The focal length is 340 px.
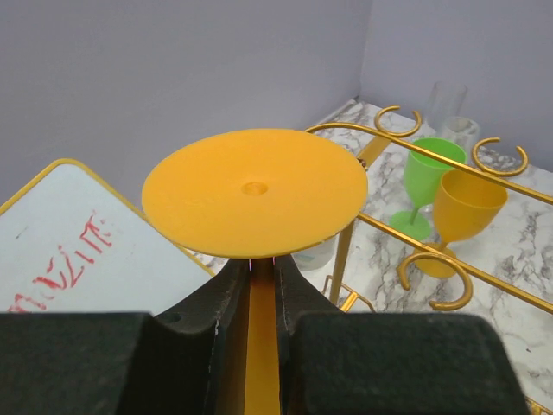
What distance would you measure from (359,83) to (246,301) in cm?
97.9

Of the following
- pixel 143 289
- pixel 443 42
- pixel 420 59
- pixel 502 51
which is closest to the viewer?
pixel 143 289

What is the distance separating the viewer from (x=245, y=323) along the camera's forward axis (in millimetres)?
117

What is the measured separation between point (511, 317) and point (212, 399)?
0.574 m

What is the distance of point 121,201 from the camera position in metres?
0.427

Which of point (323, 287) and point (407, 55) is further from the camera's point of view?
point (407, 55)

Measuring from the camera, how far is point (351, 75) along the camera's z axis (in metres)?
0.920

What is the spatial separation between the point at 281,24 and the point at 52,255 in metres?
0.540

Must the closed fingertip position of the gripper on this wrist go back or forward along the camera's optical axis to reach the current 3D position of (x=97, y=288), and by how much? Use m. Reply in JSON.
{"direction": "forward", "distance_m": 0.226}

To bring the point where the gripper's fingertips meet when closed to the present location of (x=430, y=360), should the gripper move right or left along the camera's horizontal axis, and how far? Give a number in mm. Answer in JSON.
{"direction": "right", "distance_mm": 21}

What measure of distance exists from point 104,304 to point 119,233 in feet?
0.283

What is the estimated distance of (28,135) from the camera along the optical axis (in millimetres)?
402

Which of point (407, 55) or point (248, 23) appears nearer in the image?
point (248, 23)

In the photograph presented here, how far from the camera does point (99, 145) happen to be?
1.565 ft

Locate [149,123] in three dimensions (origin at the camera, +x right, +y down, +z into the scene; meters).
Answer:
(-0.200, -0.137, 0.521)

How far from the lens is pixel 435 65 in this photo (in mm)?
814

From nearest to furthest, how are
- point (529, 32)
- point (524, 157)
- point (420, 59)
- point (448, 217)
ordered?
1. point (524, 157)
2. point (448, 217)
3. point (529, 32)
4. point (420, 59)

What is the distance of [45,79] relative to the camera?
0.388 meters

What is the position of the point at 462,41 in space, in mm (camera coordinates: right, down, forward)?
(409, -379, 747)

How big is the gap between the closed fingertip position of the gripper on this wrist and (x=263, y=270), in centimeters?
3.1

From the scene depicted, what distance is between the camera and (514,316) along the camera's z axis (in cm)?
49.9

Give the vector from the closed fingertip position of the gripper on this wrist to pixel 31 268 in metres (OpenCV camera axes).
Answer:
(-0.241, 0.038, 0.185)

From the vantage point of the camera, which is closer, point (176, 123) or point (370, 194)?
point (176, 123)

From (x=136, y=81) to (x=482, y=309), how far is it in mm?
608

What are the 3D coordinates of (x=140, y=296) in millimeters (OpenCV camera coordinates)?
(-170, 104, 411)

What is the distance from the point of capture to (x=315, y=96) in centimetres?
83.7

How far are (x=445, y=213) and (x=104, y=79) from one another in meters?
0.492
